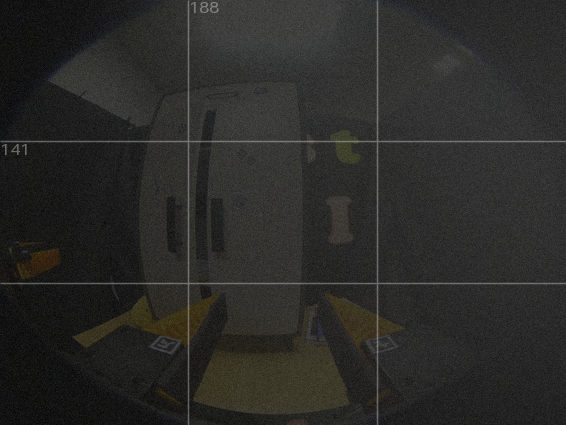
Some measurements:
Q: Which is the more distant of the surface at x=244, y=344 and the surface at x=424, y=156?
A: The surface at x=424, y=156.
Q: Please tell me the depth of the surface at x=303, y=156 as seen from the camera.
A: About 0.492 m.
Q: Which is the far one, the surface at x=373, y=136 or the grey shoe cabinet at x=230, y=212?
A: The surface at x=373, y=136.
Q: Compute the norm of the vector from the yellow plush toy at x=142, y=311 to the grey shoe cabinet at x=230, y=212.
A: About 0.588 m.
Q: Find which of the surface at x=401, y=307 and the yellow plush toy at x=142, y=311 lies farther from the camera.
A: The surface at x=401, y=307.
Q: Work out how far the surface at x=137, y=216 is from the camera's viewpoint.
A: About 0.436 m.
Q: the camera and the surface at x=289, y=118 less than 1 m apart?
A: Yes.
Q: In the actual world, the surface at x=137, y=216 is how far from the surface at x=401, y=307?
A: About 1.337 m.
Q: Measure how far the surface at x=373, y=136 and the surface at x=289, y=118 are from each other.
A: About 0.999 m.
